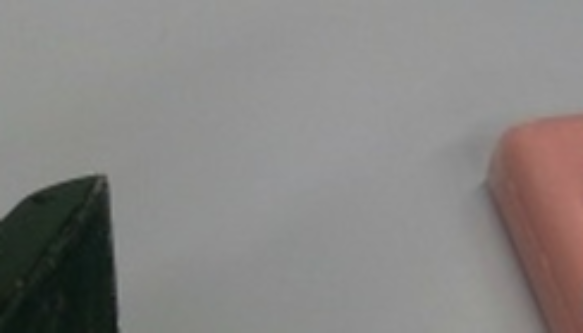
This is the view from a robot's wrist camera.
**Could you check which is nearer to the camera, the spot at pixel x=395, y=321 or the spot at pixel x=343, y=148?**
spot at pixel x=395, y=321

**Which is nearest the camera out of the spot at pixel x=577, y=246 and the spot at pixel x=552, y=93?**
spot at pixel x=577, y=246

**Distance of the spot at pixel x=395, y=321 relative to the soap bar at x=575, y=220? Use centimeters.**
5.7

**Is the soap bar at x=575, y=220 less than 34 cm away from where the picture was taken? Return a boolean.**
true

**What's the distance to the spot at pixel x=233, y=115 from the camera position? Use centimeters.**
24.0

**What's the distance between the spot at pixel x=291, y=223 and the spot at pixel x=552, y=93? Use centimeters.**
11.2

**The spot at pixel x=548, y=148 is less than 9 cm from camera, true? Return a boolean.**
false

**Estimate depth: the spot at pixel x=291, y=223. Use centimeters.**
21.8

